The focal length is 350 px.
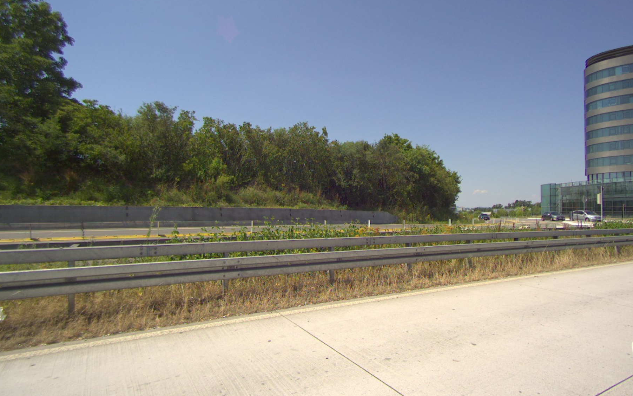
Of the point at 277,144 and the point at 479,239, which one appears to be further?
the point at 277,144

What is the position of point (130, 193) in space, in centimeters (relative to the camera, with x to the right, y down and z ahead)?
(-1044, -23, 1939)

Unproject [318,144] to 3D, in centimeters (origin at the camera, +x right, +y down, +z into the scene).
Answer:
(15, -418, 2846)

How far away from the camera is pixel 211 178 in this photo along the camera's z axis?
2220 centimetres

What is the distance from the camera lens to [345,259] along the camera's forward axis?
20.6 feet

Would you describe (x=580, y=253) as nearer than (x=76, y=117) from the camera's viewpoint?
Yes

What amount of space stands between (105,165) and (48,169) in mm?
2779

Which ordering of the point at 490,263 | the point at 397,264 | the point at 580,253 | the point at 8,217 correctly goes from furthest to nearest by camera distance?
the point at 8,217 → the point at 580,253 → the point at 490,263 → the point at 397,264

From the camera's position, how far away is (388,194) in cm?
3471

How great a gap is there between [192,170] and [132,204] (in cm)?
466

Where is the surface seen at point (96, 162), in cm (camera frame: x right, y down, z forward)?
(-1285, -199, 2013)

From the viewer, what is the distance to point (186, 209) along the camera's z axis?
19.8 metres

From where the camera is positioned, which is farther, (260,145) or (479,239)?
(260,145)

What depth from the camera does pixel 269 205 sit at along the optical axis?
915 inches

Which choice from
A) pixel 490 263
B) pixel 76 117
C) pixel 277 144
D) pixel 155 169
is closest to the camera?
pixel 490 263

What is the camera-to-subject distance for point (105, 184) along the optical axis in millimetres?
18902

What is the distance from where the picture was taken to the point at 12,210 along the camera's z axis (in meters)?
15.4

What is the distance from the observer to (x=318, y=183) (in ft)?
94.7

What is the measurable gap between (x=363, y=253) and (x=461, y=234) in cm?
310

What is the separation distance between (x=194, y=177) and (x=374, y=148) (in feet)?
66.4

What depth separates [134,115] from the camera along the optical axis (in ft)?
74.6

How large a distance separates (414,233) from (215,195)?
1657 cm

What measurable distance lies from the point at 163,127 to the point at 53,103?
5.68 meters
